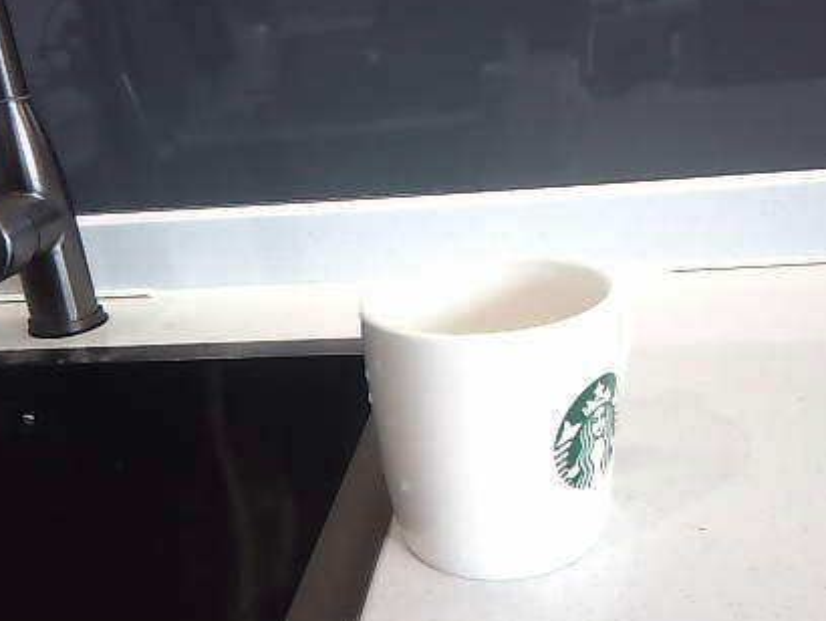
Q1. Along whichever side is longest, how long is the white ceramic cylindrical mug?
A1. 11 centimetres.

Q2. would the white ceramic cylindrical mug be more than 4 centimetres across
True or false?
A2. True.

